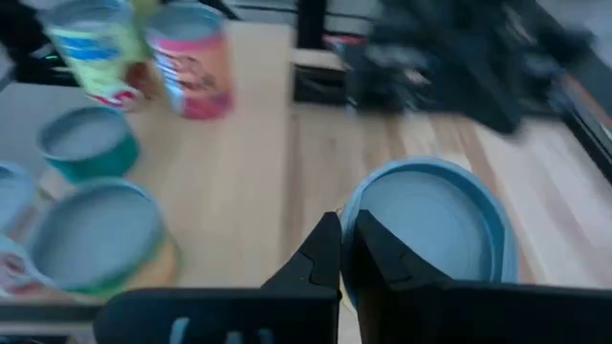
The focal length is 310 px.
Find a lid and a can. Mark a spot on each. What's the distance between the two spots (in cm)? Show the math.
Lid: at (86, 133), depth: about 24.7 cm
Can: at (185, 32), depth: about 26.3 cm
Offset across the image: about 11.6 cm
Depth offset = 26.3 - 24.7 = 1.6 cm
Distance = sqrt(offset across the image^2 + depth offset^2) = sqrt(11.6^2 + 1.6^2) = 11.7 cm
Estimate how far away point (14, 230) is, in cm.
17.2
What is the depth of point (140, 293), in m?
0.03
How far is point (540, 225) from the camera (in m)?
0.42
